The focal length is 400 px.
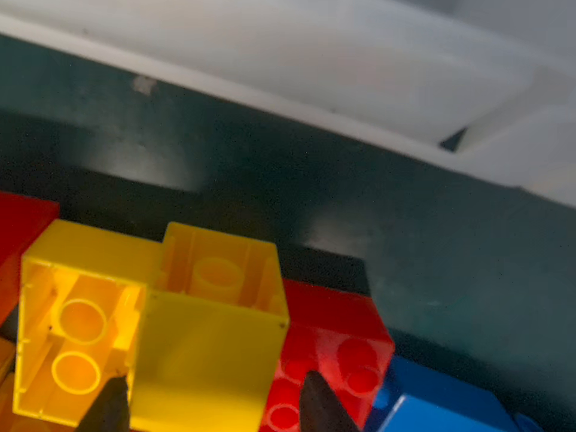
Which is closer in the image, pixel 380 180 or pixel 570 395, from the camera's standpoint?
pixel 380 180

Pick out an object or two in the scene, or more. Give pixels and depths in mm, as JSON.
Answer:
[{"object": "square yellow brick", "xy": [207, 334], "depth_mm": 92}]

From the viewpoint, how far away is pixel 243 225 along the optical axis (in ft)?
0.39

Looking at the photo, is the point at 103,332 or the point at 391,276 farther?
the point at 391,276

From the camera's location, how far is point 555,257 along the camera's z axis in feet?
0.45

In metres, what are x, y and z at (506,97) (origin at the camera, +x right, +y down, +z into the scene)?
(0.032, -0.017, 0.068)

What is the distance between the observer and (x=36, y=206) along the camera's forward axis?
10.0 centimetres

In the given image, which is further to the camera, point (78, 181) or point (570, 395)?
point (570, 395)

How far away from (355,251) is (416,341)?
0.04m

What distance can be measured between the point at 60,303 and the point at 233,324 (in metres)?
0.05

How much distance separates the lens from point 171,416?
9.8 centimetres

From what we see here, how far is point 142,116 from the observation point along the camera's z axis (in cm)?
10.3

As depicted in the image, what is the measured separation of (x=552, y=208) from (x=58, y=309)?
138 millimetres

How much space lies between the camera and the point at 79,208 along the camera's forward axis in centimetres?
11.0

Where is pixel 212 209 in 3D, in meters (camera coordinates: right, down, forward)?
(-0.023, -0.002, 0.116)

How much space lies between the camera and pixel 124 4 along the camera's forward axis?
0.06 meters

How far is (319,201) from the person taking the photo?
0.393 feet
